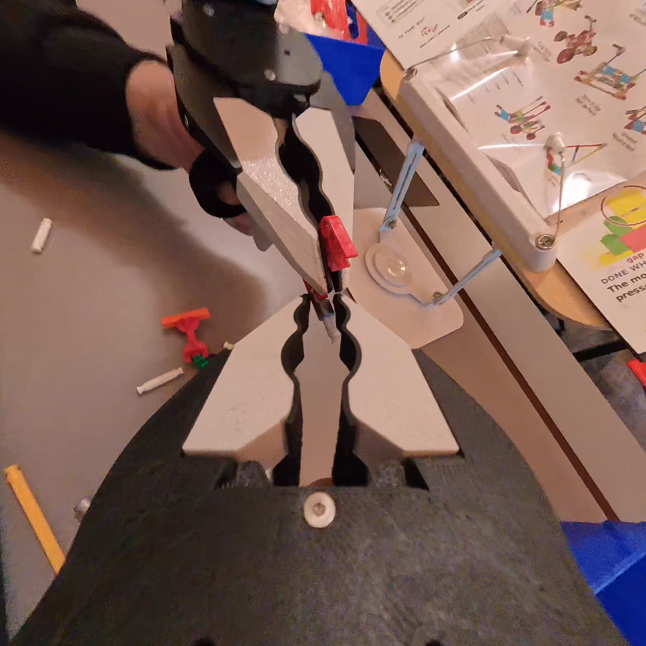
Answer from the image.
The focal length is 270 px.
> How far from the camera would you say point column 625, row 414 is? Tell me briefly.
I'd say 198.4cm.
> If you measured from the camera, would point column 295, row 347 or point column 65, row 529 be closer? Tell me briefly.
That's point column 295, row 347.
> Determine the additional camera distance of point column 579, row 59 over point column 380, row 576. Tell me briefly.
That's about 16.5cm.
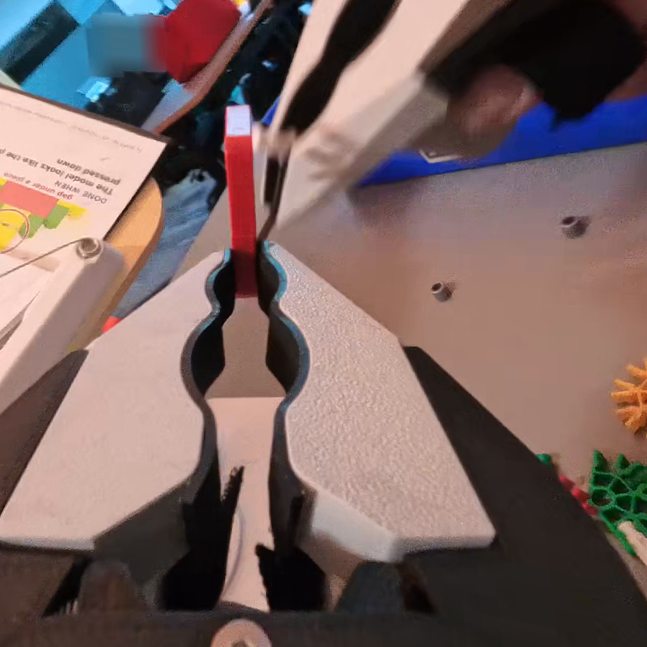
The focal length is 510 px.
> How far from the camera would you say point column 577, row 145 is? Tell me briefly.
I'd say 32.7cm.
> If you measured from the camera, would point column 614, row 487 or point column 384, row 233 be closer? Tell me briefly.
That's point column 614, row 487.
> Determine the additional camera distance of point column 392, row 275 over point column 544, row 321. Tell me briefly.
That's about 9.4cm.
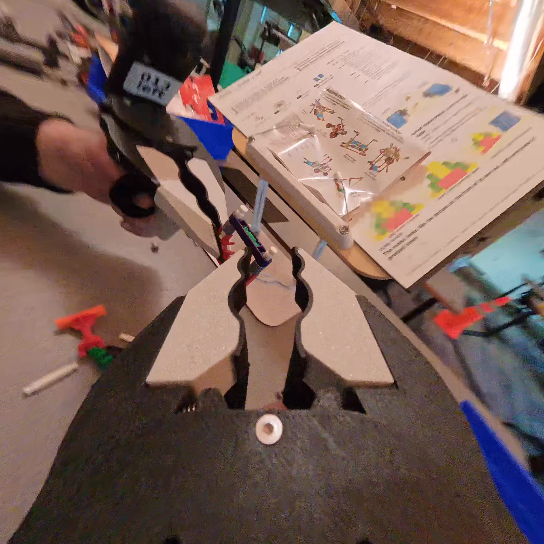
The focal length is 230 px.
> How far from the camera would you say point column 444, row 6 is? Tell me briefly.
I'd say 401.8cm.
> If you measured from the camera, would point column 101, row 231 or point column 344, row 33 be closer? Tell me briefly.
That's point column 101, row 231.
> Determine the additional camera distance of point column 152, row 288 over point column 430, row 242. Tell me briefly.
That's about 4.4cm.
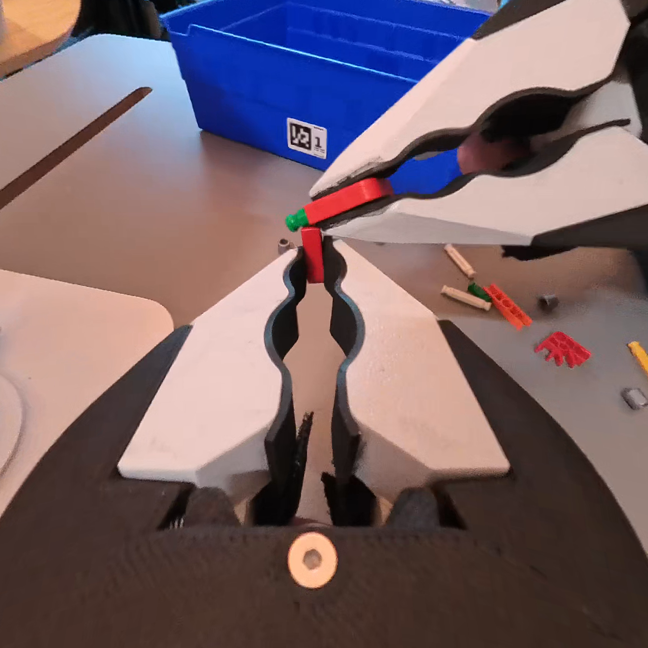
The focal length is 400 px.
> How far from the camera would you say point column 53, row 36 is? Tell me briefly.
I'd say 14.2cm.
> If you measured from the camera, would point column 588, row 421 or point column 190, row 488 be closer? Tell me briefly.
That's point column 190, row 488.
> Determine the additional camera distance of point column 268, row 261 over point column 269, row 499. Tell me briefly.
That's about 9.5cm.
